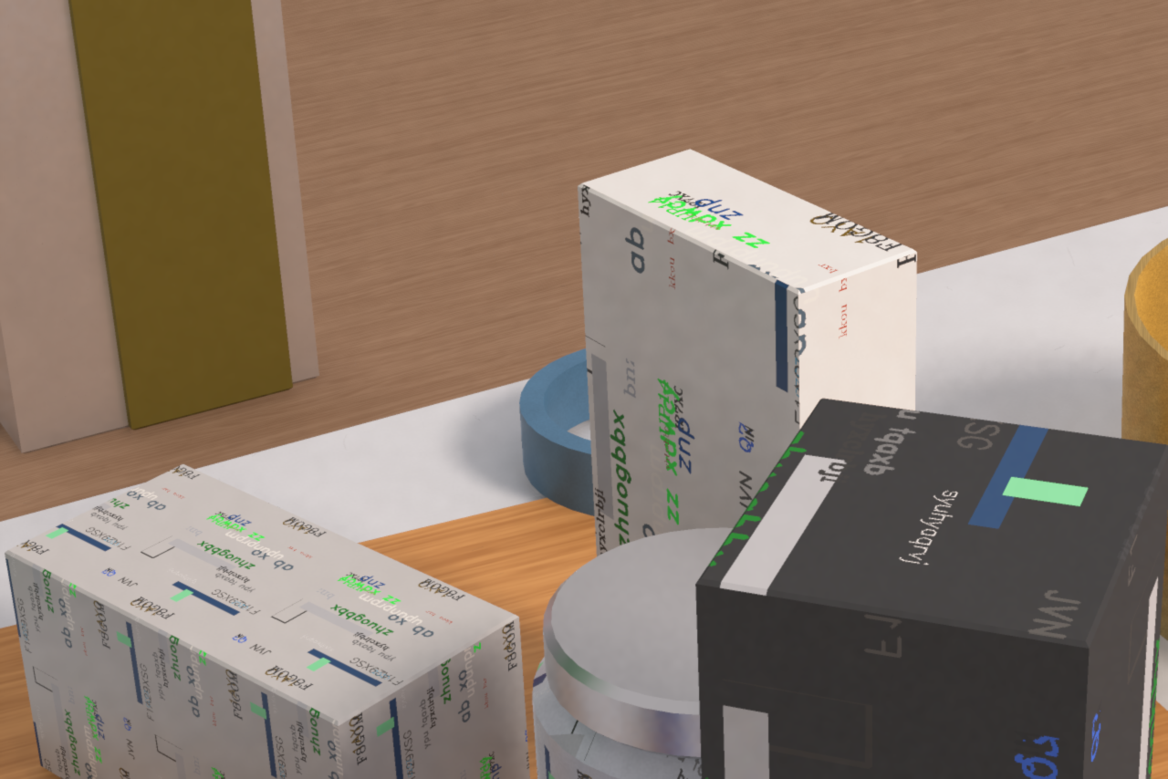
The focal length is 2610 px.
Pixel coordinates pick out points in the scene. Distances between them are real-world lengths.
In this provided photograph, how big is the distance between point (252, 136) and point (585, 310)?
2.12 metres

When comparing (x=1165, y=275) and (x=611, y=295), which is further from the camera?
(x=1165, y=275)

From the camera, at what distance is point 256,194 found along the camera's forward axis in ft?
9.25

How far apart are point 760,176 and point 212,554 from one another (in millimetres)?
2745

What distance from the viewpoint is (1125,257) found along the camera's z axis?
1061 mm

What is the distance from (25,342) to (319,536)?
2.11 meters

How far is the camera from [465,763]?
27.25 inches

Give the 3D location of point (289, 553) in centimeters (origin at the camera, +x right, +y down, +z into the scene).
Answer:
(-8.2, 4.6, 72.6)

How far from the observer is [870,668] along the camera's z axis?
448 millimetres

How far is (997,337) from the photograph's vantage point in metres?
1.00

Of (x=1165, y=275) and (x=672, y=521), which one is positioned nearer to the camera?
(x=672, y=521)

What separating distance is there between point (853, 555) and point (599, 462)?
0.27m

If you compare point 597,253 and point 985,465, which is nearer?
point 985,465

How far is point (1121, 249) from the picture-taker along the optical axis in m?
1.07

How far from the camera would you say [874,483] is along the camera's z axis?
482 mm

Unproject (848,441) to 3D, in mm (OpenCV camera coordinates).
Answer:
(50, 10, 497)

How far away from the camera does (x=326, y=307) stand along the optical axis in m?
3.13
